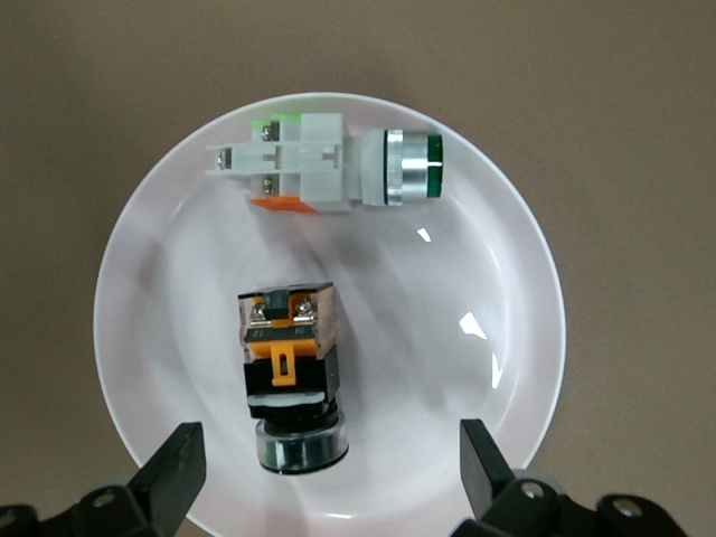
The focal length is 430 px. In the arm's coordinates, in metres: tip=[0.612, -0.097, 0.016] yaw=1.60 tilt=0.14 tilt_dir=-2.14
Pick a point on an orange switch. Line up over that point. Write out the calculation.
Orange switch: at (288, 368)
Where the gripper would land: (332, 427)
Error right in the image: about -0.012 m
Error up in the image: about 0.026 m
Image right, in the arm's axes = (cos(yaw), sin(yaw)) = (cos(1.60), sin(1.60)) = (-0.029, 1.000)
Image up, in the arm's axes = (-sin(yaw), cos(yaw)) = (-1.000, -0.029)
Move = error right * image right + error up * image up = -0.012 * (-0.029, 1.000) + 0.026 * (-1.000, -0.029) = (-0.026, -0.013) m
Goal = tip + move = (0.612, -0.097) + (-0.026, -0.013) = (0.586, -0.110) m
Distance to move = sqrt((-0.026)^2 + (-0.013)^2) = 0.029 m
Lined up already (within 0.02 m)? 0.029 >= 0.02, so no
